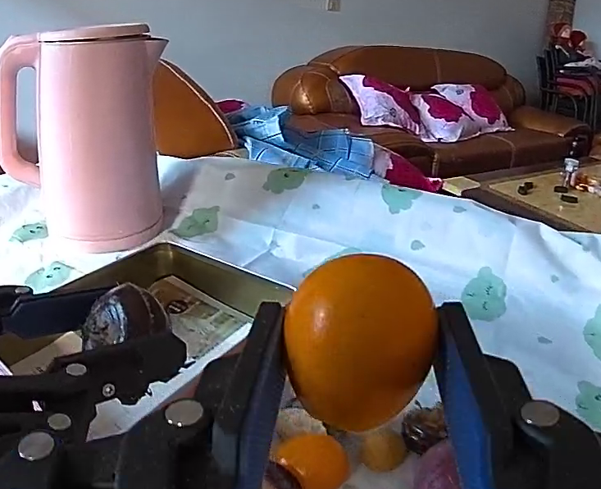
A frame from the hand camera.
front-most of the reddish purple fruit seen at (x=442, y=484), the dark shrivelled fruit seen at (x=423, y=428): the reddish purple fruit
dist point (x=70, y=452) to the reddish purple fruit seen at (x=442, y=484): 19.9 cm
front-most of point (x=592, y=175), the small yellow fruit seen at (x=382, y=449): the small yellow fruit seen at (x=382, y=449)
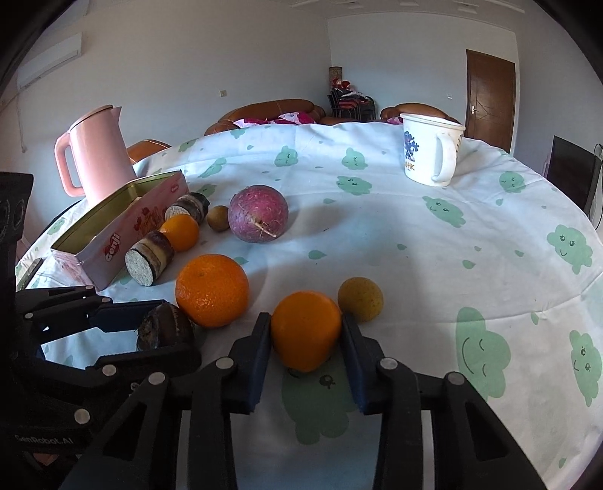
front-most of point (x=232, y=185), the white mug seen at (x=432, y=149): the white mug seen at (x=432, y=149)
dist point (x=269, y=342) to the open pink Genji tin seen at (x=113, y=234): 21.0 cm
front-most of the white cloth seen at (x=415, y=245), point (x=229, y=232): the white cloth seen at (x=415, y=245)
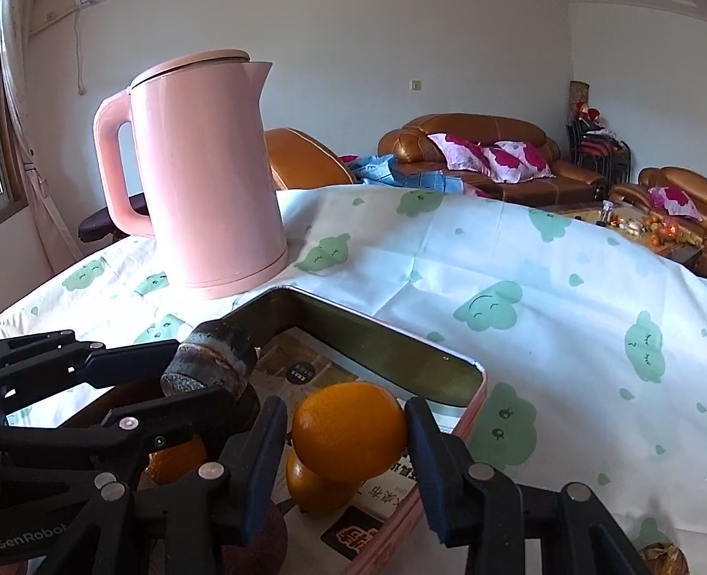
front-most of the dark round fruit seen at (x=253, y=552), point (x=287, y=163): the dark round fruit seen at (x=253, y=552)
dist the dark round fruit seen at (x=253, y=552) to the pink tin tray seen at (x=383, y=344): 12.8 cm
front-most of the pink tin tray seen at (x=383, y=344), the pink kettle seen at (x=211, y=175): the pink tin tray
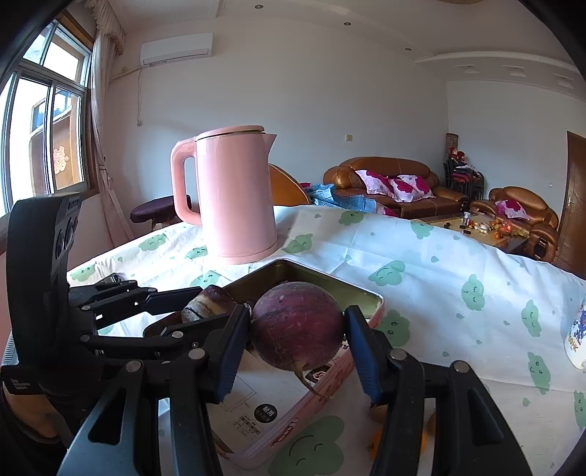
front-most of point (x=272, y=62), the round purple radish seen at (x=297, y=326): the round purple radish seen at (x=297, y=326)
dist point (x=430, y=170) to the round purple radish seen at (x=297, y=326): 428.2 cm
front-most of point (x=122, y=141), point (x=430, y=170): point (x=122, y=141)
